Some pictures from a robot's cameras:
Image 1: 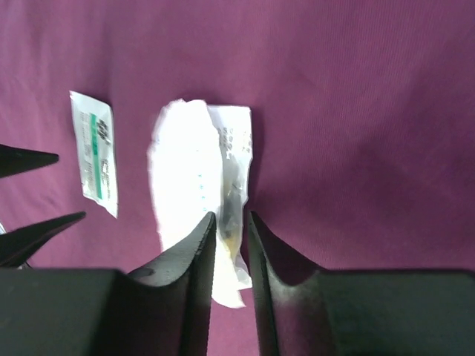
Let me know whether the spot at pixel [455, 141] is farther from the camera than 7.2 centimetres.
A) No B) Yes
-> B
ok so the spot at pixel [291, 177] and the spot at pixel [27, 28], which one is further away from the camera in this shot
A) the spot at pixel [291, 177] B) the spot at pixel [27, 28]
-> B
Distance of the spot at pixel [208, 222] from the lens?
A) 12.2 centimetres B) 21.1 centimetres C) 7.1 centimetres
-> A
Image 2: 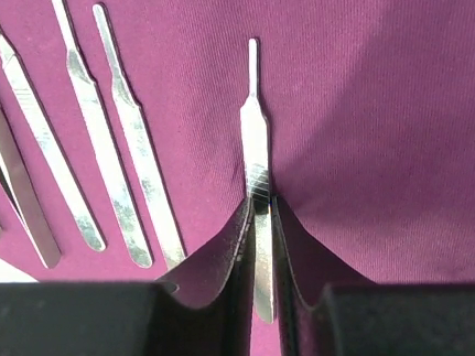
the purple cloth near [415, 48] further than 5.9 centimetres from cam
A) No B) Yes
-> B
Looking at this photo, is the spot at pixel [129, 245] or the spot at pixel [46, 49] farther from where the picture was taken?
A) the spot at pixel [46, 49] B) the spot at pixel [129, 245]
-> B
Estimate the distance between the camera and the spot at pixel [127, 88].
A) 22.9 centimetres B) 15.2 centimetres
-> B
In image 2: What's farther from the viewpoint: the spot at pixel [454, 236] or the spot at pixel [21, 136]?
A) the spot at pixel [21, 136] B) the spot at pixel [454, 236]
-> A
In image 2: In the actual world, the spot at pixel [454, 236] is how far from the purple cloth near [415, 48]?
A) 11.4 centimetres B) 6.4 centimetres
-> B
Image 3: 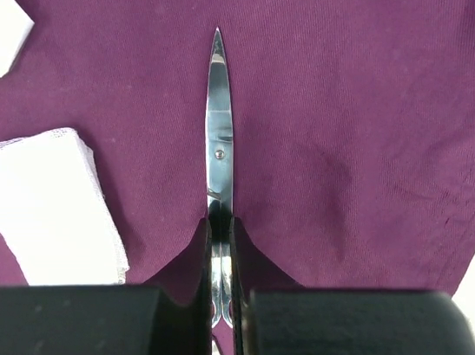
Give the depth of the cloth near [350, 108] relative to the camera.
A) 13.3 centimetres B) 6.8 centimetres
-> A
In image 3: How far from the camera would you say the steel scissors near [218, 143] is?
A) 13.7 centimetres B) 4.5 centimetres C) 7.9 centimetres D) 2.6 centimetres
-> A
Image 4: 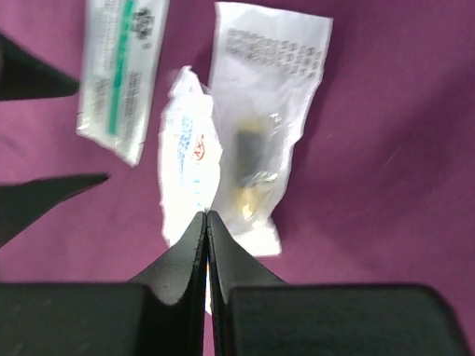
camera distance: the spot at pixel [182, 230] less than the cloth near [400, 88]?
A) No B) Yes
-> A
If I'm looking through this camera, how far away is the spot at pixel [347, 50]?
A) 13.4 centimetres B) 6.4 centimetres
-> A
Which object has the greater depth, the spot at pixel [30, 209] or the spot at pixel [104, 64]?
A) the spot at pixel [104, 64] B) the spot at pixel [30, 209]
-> A
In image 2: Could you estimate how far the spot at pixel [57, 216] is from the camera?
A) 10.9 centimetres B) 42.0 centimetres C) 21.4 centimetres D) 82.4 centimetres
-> C
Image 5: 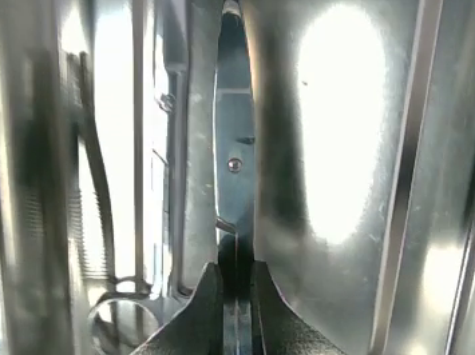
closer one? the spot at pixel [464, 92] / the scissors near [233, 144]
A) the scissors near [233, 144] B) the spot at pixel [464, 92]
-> A
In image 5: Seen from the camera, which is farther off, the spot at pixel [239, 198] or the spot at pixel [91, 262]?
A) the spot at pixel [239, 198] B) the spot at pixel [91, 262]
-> B
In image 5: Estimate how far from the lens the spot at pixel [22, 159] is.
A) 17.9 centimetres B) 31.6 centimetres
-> A
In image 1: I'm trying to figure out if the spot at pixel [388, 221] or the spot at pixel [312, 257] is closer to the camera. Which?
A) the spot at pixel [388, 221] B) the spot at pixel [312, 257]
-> A
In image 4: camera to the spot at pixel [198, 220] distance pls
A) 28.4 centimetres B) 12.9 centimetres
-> B
